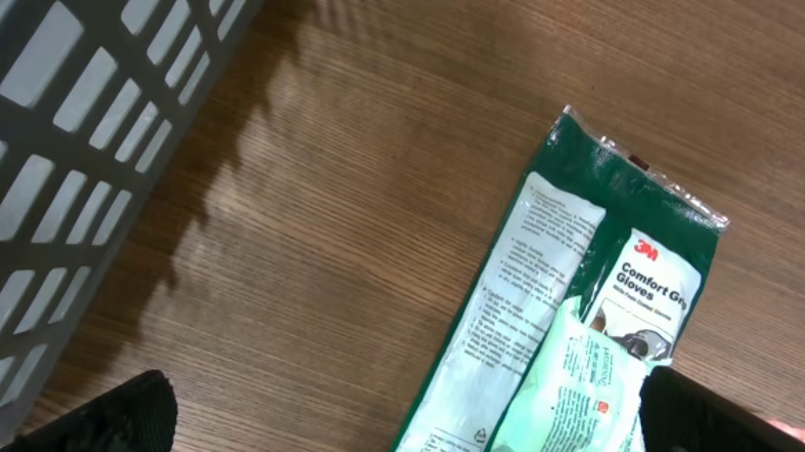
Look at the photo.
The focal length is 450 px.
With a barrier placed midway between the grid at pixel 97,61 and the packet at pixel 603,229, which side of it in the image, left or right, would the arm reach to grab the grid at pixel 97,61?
Left

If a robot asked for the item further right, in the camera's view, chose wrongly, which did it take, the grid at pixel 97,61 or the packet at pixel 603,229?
The grid

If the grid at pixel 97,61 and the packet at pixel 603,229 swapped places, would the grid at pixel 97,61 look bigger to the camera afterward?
No

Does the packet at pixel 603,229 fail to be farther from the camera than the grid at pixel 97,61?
No

